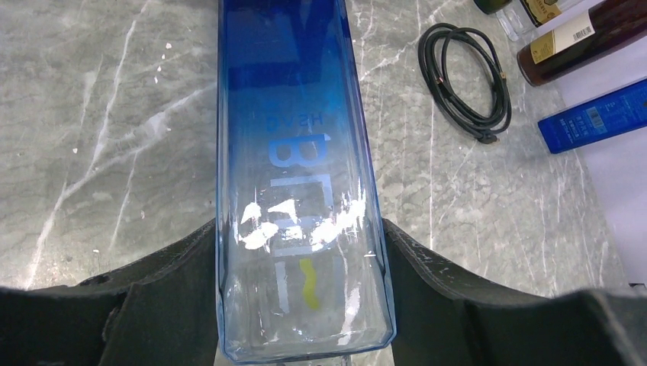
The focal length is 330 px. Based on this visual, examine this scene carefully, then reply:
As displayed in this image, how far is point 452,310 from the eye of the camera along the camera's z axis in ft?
0.214

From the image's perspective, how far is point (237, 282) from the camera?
112 mm

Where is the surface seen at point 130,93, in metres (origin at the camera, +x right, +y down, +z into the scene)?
(-0.122, -0.058, 0.207)

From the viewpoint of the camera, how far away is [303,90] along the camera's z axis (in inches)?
5.50

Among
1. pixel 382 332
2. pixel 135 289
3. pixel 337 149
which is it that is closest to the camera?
pixel 135 289

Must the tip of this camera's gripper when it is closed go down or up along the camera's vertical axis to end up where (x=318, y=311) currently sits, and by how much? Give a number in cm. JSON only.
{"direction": "down", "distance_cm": 2.5}

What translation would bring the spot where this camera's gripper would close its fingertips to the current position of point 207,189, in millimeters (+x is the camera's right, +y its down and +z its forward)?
(-70, -15, 68)

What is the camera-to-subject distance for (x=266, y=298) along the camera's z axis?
4.34 inches

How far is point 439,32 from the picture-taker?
0.417 metres

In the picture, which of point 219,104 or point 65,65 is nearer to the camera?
point 219,104

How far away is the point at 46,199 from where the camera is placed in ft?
0.561

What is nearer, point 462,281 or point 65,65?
point 462,281

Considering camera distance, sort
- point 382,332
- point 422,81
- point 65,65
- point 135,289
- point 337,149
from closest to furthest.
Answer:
point 135,289 < point 382,332 < point 337,149 < point 65,65 < point 422,81

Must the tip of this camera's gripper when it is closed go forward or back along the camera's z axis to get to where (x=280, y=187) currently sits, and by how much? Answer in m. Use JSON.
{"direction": "back", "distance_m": 0.025}

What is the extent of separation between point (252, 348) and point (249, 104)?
91mm

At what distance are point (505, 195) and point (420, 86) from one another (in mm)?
180

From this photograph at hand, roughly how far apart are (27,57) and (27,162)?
62mm

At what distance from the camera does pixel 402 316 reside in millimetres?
104

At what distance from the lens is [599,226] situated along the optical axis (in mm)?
559

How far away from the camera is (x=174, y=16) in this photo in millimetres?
237

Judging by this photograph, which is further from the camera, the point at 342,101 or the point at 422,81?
the point at 422,81

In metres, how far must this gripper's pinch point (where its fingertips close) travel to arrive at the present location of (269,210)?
0.032

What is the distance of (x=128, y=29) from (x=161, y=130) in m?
0.073

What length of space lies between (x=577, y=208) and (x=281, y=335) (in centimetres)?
59.7

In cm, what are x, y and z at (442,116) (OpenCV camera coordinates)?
(14.2, -8.1, 38.8)

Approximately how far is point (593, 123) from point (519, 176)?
0.482ft

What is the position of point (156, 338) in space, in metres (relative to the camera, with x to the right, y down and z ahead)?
(-0.037, 0.034, 0.073)
